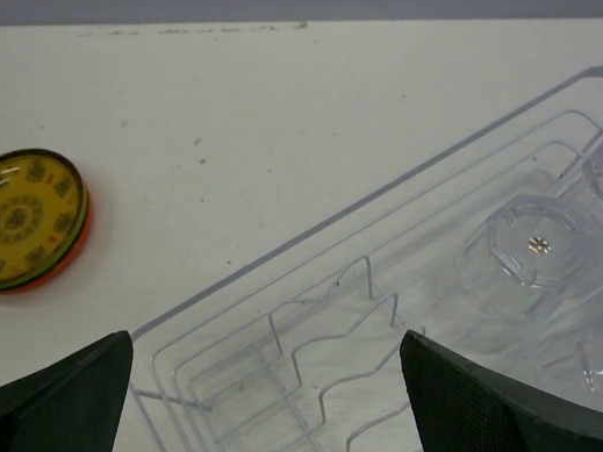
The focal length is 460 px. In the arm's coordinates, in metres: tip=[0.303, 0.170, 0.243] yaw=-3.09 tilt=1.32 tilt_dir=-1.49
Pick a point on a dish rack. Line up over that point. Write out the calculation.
Dish rack: at (285, 435)
Where the gripper would land: (303, 421)
Error right in the image ≈ -0.014 m
Error up in the image ≈ -0.009 m
Image right, in the arm's axes = (cos(yaw), sin(yaw)) = (cos(-3.09), sin(-3.09)) = (-0.999, -0.052)
Image up, in the arm's axes = (-sin(yaw), cos(yaw)) = (0.052, -0.999)
Move = error right × image right + error up × image up = -0.014 × (-0.999, -0.052) + (-0.009) × (0.052, -0.999) = (0.014, 0.010) m
Target = tip + move = (0.303, 0.170) + (0.014, 0.010) = (0.317, 0.180) m
Distance to move = √(0.014² + 0.010²) = 0.017 m
Lined up before the move (within 0.02 m)? 0.017 < 0.02, so yes
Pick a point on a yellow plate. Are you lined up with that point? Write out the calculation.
Yellow plate: at (11, 221)
Where the gripper would land: (303, 421)
Error right in the image ≈ -0.273 m
Error up in the image ≈ 0.185 m
Image right, in the arm's axes = (cos(yaw), sin(yaw)) = (cos(-3.09), sin(-3.09)) = (-0.999, -0.052)
Image up, in the arm's axes = (-sin(yaw), cos(yaw)) = (0.052, -0.999)
Move = error right × image right + error up × image up = -0.273 × (-0.999, -0.052) + 0.185 × (0.052, -0.999) = (0.282, -0.171) m
Target = tip + move = (0.303, 0.170) + (0.282, -0.171) = (0.585, -0.001) m
Distance to move = √(0.282² + (-0.171)²) = 0.330 m
Lined up (within 0.02 m)? 0.330 ≥ 0.02, so no
